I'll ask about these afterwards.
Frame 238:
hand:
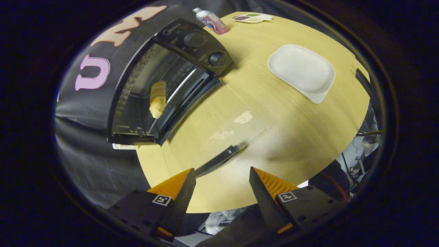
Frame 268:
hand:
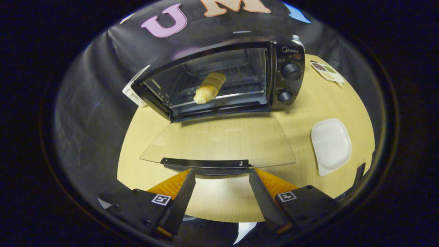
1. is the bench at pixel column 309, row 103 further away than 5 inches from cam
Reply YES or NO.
YES.
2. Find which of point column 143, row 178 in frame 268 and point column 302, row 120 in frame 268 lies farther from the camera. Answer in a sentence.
Ranking point column 143, row 178 in frame 268 and point column 302, row 120 in frame 268 by depth, the farther comes out as point column 143, row 178 in frame 268.
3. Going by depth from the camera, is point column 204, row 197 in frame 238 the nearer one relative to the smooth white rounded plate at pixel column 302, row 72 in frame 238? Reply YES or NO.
NO.
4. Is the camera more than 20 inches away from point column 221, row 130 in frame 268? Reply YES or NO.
NO.
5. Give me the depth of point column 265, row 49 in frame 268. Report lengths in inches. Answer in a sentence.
The scene depth at point column 265, row 49 in frame 268 is 4.9 inches.
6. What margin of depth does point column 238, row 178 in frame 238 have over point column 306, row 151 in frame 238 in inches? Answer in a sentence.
Depth-wise, point column 238, row 178 in frame 238 exceeds point column 306, row 151 in frame 238 by 2.2 inches.
